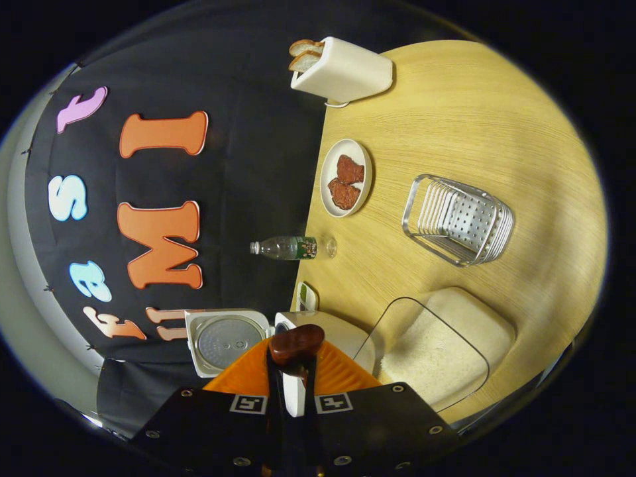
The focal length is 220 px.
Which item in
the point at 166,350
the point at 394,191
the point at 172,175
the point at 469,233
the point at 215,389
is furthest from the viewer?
the point at 166,350

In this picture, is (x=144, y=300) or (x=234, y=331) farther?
(x=144, y=300)

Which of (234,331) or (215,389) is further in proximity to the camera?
(234,331)

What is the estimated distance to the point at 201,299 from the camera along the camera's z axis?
0.73 meters

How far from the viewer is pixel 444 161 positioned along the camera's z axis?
0.851ft

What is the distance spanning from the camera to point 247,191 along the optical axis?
638mm

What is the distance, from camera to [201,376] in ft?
1.25

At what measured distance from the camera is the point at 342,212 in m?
0.51

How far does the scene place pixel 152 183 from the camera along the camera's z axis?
486mm

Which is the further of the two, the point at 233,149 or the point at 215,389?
the point at 233,149

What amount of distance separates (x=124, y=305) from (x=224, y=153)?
0.84 meters

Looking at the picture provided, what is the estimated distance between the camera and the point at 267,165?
0.63 meters

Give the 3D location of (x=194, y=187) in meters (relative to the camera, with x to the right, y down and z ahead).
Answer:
(-0.376, -0.183, 0.558)

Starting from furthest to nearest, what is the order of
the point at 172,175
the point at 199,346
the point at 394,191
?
1. the point at 172,175
2. the point at 199,346
3. the point at 394,191

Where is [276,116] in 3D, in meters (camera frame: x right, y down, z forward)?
(-0.116, -0.440, 0.562)

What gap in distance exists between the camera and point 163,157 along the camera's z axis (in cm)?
47.1

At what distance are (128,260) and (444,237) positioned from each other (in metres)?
0.90

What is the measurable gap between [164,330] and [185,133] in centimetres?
97.2

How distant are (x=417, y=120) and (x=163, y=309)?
42.29 inches

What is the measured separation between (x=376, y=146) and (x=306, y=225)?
0.45m

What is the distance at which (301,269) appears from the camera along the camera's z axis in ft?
2.70

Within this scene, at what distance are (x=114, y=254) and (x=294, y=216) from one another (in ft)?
2.31

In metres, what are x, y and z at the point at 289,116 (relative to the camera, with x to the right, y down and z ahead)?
(-0.076, -0.447, 0.578)
